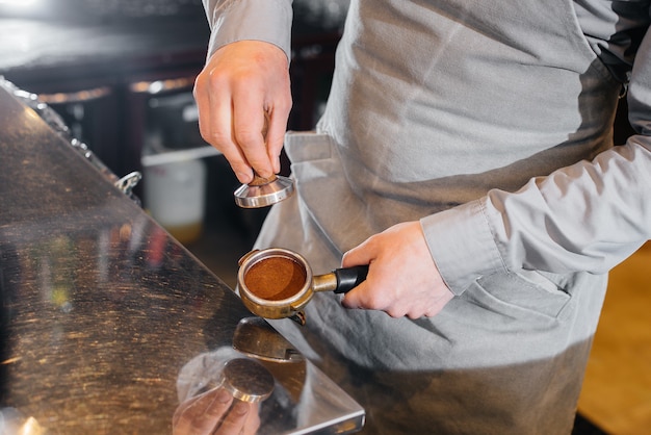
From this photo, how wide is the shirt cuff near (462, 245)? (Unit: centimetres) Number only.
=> 7.1
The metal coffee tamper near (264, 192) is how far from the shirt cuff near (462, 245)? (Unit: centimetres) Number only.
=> 20.0
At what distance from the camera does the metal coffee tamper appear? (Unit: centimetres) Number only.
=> 111.9
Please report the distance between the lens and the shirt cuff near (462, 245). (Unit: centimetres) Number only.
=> 107.1
